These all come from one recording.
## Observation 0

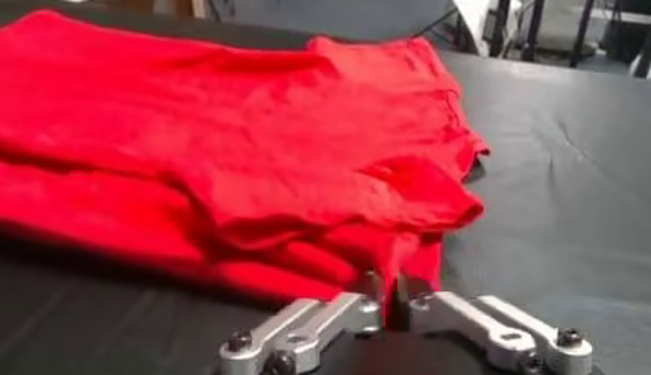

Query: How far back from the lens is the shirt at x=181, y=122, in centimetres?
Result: 39.0 centimeters
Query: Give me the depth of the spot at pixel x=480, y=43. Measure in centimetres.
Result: 297.9 centimeters
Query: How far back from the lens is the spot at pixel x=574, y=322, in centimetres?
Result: 23.8 centimeters
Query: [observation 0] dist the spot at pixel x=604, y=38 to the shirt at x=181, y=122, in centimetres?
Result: 381.3 centimeters
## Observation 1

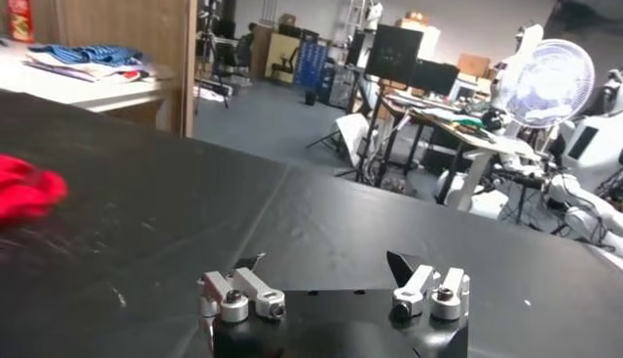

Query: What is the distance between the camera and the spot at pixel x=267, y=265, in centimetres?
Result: 34.9 centimeters
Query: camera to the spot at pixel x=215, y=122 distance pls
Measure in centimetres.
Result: 360.8 centimeters
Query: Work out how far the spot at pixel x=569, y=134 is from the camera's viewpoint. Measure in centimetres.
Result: 168.6 centimeters
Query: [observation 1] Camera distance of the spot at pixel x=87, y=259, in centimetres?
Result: 29.8 centimeters
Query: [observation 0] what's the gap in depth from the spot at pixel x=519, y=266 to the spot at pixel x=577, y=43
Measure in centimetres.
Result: 273.9 centimeters
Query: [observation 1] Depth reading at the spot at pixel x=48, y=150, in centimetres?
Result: 46.6 centimeters
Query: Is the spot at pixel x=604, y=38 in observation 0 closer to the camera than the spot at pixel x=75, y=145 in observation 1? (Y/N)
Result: N
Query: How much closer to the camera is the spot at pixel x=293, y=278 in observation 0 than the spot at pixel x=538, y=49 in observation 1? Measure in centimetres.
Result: 105.5 centimeters
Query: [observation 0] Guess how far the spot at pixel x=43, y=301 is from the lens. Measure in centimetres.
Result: 25.0 centimeters
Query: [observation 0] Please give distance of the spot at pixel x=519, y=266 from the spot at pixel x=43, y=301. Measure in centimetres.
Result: 24.3 centimeters
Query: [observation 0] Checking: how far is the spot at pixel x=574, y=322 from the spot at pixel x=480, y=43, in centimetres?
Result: 301.8 centimeters
